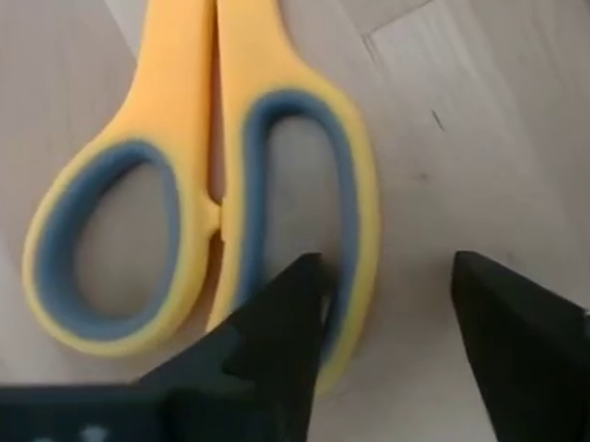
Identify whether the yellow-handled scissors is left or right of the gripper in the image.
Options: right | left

left

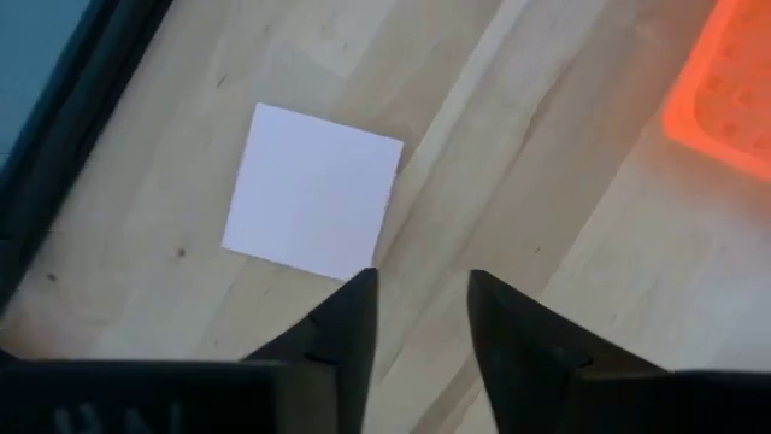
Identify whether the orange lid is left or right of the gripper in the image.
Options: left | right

right

